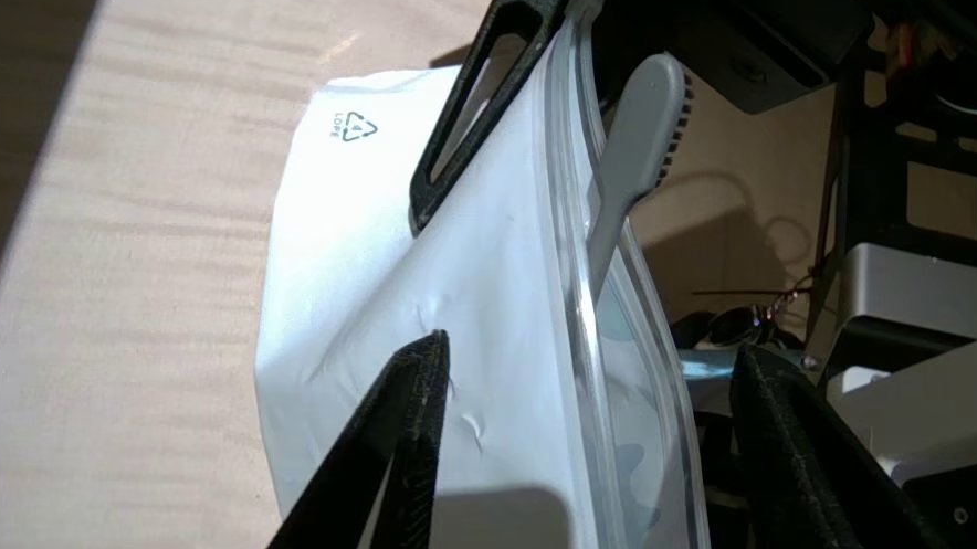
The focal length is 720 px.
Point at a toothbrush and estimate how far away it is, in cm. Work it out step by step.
Location: (651, 115)
Opposite edges: (589, 282), (673, 57)
Size in pixels = √((673 - 589)² + (282 - 57)²) = 240 px
Real size ≈ 4.2 cm
Distance from the camera = focal length · real size / size in pixels = 720 · 4.2 / 240 = 12.6 cm
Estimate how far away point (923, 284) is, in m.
0.456
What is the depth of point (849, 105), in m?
0.504
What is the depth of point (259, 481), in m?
0.230
